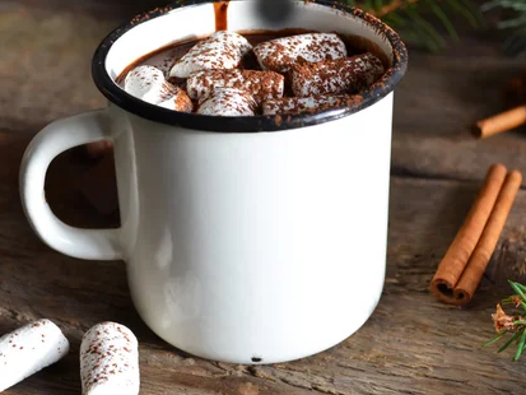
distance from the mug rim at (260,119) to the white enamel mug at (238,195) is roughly 24 millimetres
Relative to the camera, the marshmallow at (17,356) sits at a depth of 385 millimetres.
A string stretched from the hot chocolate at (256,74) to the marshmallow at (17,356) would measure 100 millimetres.
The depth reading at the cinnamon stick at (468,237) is 434 millimetres.
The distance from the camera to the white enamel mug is 363 millimetres.
